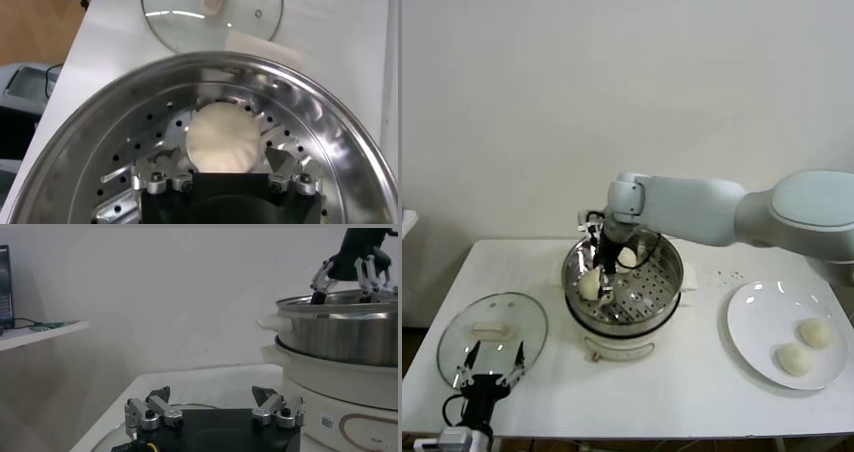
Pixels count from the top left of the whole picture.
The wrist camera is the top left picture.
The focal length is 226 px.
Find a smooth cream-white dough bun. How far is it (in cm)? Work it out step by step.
Position in the image: (221, 138)
Edges: (186, 137), (260, 137)
Size in the image = 260 - 186 = 74 px
Real size ≈ 7.6 cm
Depth = focal length * real size / size in the image = 226 * 7.6 / 74 = 23.2 cm
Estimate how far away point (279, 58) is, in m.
0.22
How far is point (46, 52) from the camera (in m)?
1.17
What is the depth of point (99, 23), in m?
0.42
